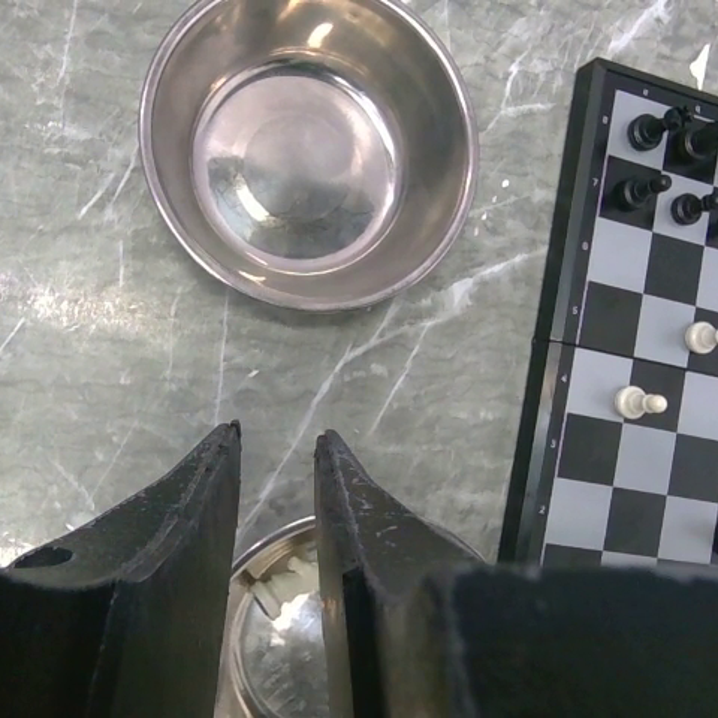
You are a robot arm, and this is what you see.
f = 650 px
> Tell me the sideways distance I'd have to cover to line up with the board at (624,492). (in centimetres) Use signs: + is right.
+16.3
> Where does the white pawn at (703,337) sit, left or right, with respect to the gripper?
right
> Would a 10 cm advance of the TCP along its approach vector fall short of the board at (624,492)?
No
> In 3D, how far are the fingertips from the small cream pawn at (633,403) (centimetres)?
22.8
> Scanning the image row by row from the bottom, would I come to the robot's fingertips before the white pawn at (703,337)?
Yes
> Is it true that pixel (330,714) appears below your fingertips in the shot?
Yes
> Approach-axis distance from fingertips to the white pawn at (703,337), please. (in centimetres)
13.1
